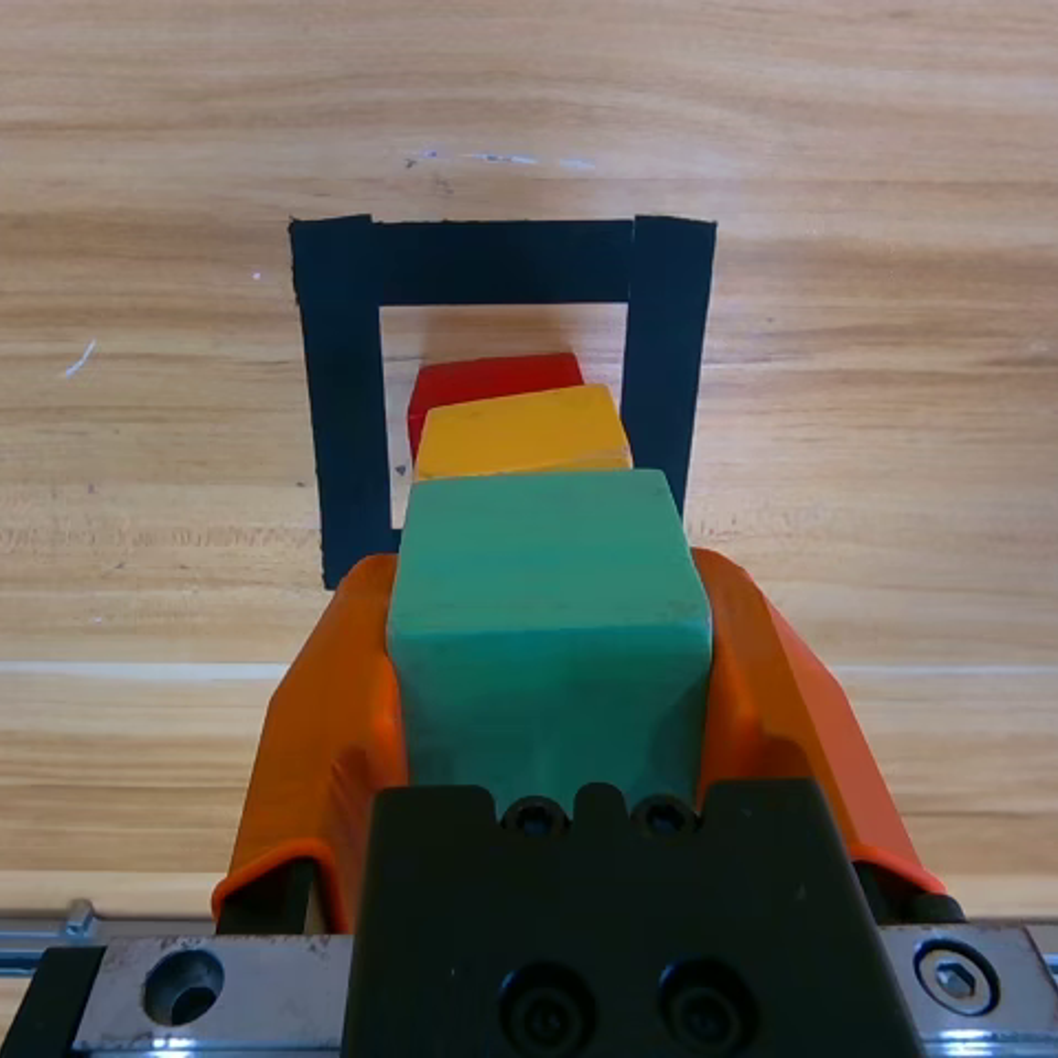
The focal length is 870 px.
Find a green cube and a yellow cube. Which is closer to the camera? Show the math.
Green cube: pixel (549, 607), depth ≈ 11.3 cm
Yellow cube: pixel (549, 428), depth ≈ 16.2 cm
Compare the depths: 11.3 < 16.2
Answer: green cube
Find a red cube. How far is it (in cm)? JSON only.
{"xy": [501, 375], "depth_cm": 21.2}
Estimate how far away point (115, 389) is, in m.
0.228
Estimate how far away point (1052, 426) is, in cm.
23.1
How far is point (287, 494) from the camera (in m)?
0.242
